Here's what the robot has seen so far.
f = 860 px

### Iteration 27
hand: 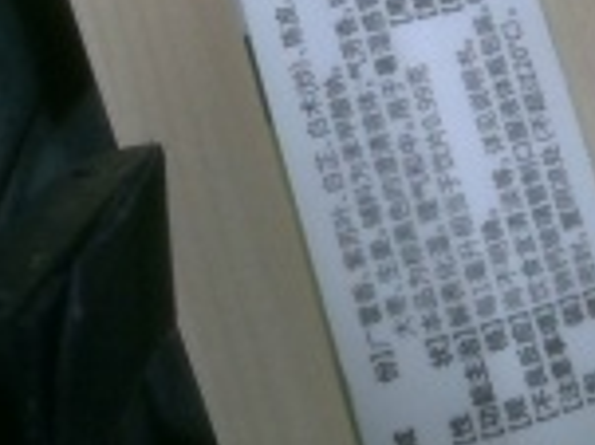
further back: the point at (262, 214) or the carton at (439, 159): The point at (262, 214)
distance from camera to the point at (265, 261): 171 millimeters
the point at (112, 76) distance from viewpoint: 173 millimeters

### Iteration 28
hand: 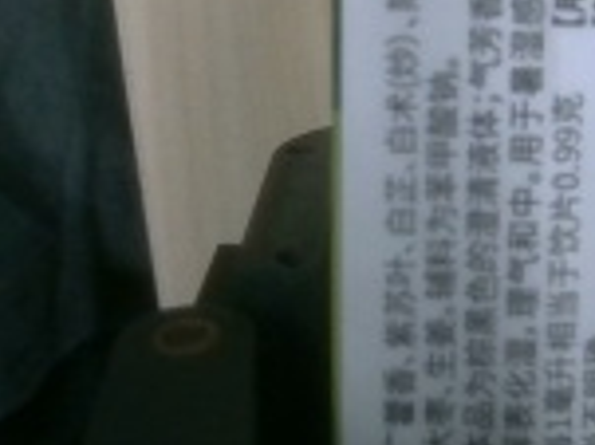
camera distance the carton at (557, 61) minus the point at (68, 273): -194 millimeters
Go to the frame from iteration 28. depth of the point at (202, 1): 142 millimeters
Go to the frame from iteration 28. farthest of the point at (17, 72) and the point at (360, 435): The point at (17, 72)
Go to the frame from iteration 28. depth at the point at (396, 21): 60 millimeters
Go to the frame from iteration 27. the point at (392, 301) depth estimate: 77 millimeters
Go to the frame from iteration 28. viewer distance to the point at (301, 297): 83 millimeters
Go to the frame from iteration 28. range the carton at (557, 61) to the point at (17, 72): 213 millimeters
